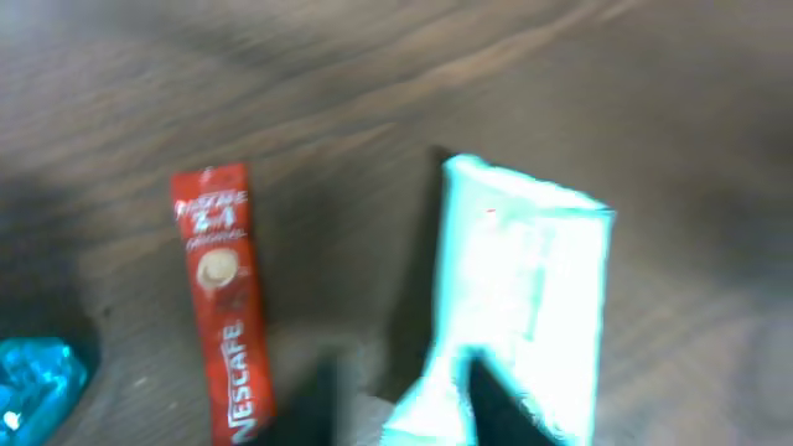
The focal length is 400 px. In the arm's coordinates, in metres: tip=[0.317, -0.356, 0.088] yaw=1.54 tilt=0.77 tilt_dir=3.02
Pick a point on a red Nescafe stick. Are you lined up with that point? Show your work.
Red Nescafe stick: pixel (223, 304)
Where the gripper would land if lowered straight down: (379, 358)
Gap right in the picture ≈ -0.069 m
Gap up in the picture ≈ 0.022 m
Picture right, in the arm's axes = (cos(yaw), sin(yaw)) = (cos(1.54), sin(1.54)) = (0.031, 1.000)
Picture up, in the arm's axes = (-sin(yaw), cos(yaw)) = (-1.000, 0.031)
Move = gap right · picture right + gap up · picture up = -0.069 · (0.031, 1.000) + 0.022 · (-1.000, 0.031) = (-0.024, -0.068) m
Goal = tip + move = (0.317, -0.356) + (-0.024, -0.068) = (0.293, -0.424) m
Distance to move = √((-0.024)² + (-0.068)²) = 0.072 m
Lined up (within 0.02 m)? 0.072 ≥ 0.02, so no
